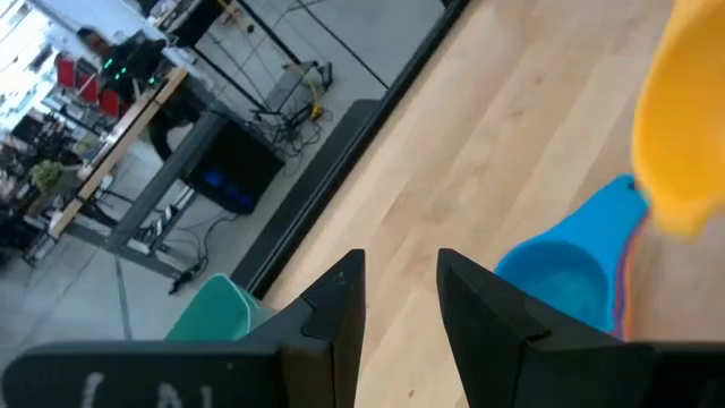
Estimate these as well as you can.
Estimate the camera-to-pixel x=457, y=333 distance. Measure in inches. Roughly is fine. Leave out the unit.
3
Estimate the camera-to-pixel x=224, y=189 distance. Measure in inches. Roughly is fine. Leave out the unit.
98
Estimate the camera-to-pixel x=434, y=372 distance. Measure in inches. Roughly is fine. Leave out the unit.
12
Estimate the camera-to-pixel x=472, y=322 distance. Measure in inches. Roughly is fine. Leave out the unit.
3
